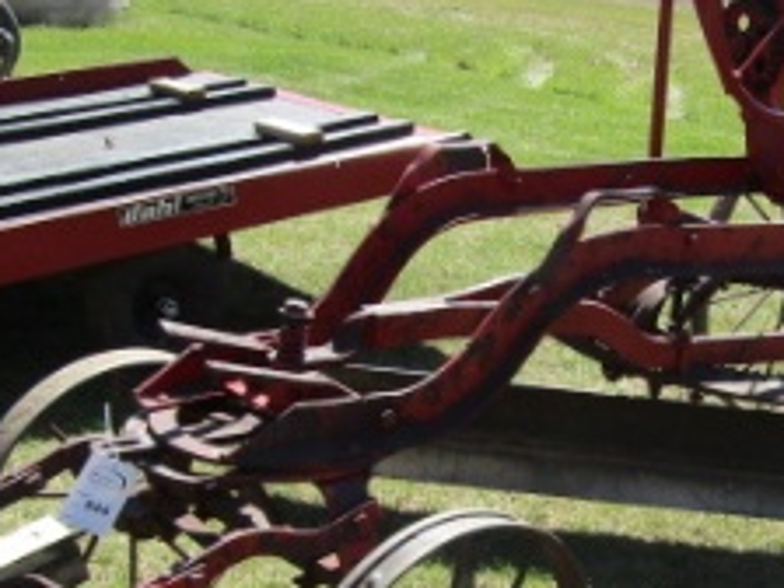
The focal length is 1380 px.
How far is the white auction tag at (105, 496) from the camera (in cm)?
280.3
